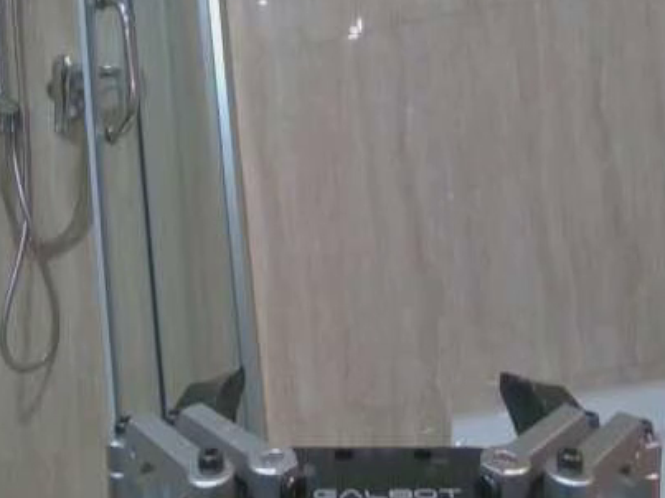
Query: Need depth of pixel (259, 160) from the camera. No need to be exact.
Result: ~1.13 meters
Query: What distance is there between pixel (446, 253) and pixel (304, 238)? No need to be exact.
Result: ~0.29 meters
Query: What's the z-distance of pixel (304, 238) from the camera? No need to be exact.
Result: ~1.11 meters
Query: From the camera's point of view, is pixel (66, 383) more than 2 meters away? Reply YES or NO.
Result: NO
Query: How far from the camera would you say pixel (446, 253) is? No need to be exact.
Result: ~1.06 meters
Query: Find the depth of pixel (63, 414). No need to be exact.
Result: ~1.11 meters
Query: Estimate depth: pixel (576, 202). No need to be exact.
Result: ~1.03 meters
